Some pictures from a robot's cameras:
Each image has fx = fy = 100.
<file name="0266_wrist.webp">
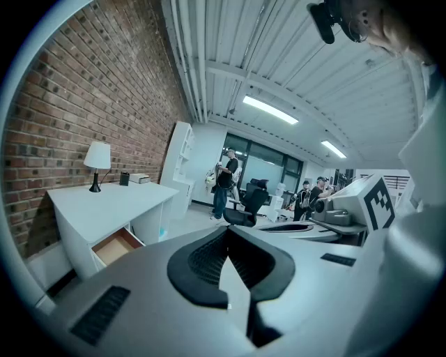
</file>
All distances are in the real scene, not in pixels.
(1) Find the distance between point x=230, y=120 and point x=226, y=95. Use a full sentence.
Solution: In the real scene, point x=230, y=120 and point x=226, y=95 are separated by 1.03 meters, point to point.
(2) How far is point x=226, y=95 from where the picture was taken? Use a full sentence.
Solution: Relative to the camera, point x=226, y=95 sits at a depth of 2.15 meters.
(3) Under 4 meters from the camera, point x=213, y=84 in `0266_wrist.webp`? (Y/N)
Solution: Y.
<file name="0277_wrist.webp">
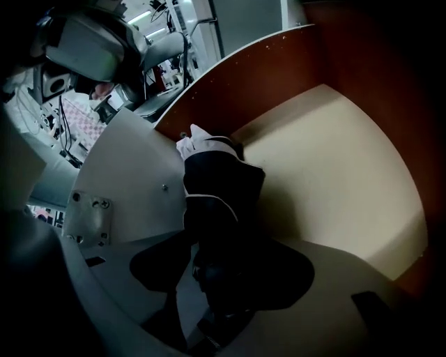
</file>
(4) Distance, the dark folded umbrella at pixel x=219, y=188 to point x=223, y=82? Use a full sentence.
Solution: The distance of the dark folded umbrella at pixel x=219, y=188 from point x=223, y=82 is about 0.14 meters.
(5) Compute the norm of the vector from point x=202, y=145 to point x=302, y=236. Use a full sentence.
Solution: A straight line from point x=202, y=145 to point x=302, y=236 would be 0.16 meters long.
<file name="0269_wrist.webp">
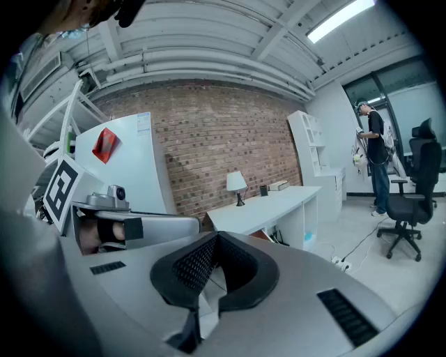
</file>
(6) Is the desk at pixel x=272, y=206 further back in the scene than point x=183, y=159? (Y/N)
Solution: N.
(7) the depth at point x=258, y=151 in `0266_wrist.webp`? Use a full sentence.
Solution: From the look of it, point x=258, y=151 in `0266_wrist.webp` is 3.76 meters from the camera.
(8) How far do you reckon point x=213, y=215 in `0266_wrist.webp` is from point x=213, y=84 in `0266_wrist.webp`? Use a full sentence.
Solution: The 3D distance between point x=213, y=215 in `0266_wrist.webp` and point x=213, y=84 in `0266_wrist.webp` comes to 3.08 meters.
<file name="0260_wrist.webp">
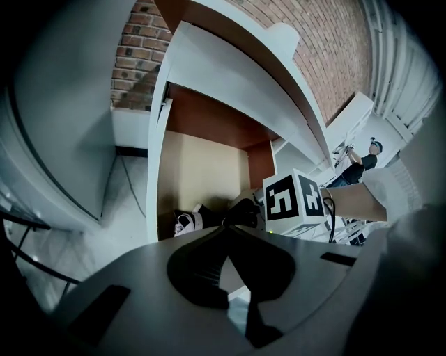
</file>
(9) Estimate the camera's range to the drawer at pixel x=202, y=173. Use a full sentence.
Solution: In camera coordinates, the drawer at pixel x=202, y=173 has a depth of 0.26 meters.
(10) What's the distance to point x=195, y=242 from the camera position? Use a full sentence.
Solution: The camera depth at point x=195, y=242 is 0.07 meters.
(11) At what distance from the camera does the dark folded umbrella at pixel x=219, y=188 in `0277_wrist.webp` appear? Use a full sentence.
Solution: The depth of the dark folded umbrella at pixel x=219, y=188 in `0277_wrist.webp` is 0.11 meters.
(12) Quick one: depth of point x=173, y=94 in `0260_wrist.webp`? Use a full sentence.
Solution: The distance between the lens and point x=173, y=94 in `0260_wrist.webp` is 0.13 meters.
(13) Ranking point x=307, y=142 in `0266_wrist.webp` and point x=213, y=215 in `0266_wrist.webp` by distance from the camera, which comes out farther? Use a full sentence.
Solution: Measured from the camera, the farther of point x=307, y=142 in `0266_wrist.webp` and point x=213, y=215 in `0266_wrist.webp` is point x=307, y=142 in `0266_wrist.webp`.
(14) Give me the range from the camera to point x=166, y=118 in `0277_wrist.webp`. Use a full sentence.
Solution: From the lens, point x=166, y=118 in `0277_wrist.webp` is about 0.14 meters away.
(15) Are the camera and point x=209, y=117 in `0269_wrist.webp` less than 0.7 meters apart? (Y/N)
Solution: N.
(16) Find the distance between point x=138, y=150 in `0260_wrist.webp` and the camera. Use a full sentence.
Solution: Point x=138, y=150 in `0260_wrist.webp` lies at roughly 0.64 meters from the camera.
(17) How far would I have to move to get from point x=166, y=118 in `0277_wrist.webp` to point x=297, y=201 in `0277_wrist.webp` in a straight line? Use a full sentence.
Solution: Taking depth into account, point x=166, y=118 in `0277_wrist.webp` and point x=297, y=201 in `0277_wrist.webp` are 0.22 meters apart.
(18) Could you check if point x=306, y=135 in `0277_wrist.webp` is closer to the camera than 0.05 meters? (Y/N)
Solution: N.
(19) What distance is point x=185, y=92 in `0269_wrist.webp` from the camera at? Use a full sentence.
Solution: Seen from the camera, point x=185, y=92 in `0269_wrist.webp` lies at a depth of 1.10 meters.
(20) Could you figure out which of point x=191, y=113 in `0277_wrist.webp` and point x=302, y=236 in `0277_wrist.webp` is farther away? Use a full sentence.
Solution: Given point x=191, y=113 in `0277_wrist.webp` and point x=302, y=236 in `0277_wrist.webp`, the farther one from the lens is point x=191, y=113 in `0277_wrist.webp`.
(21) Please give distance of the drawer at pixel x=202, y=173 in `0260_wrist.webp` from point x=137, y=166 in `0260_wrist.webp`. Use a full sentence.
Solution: The distance separating the drawer at pixel x=202, y=173 in `0260_wrist.webp` and point x=137, y=166 in `0260_wrist.webp` is roughly 0.67 meters.
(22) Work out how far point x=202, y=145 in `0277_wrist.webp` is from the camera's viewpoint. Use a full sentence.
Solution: Relative to the camera, point x=202, y=145 in `0277_wrist.webp` sits at a depth of 0.12 meters.
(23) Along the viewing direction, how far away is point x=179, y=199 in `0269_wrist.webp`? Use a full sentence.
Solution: Along the camera's viewing axis, point x=179, y=199 in `0269_wrist.webp` is 1.05 meters out.
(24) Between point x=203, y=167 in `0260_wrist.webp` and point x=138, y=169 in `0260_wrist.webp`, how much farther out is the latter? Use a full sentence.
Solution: The camera's distance to point x=138, y=169 in `0260_wrist.webp` is greater than its distance to point x=203, y=167 in `0260_wrist.webp` by 0.36 meters.
